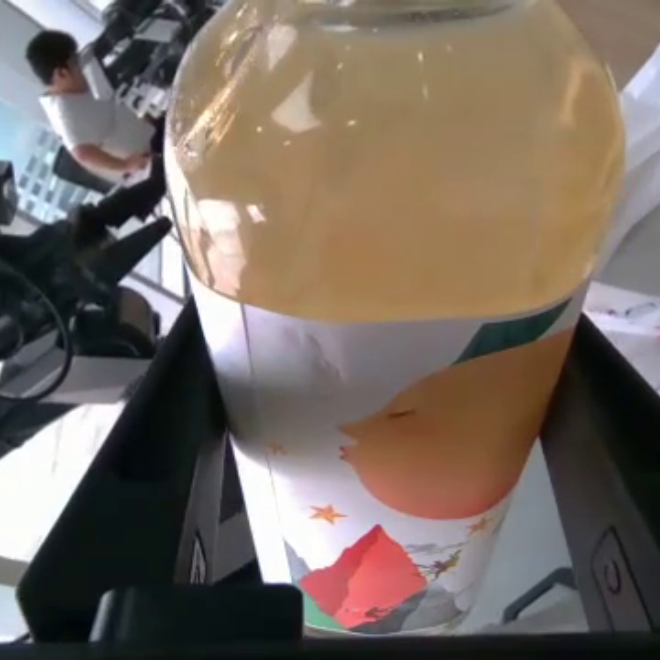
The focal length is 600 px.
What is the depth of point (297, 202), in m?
0.07
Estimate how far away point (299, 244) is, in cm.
7.3
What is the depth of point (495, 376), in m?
0.08
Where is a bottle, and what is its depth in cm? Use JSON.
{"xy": [393, 149], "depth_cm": 6.9}
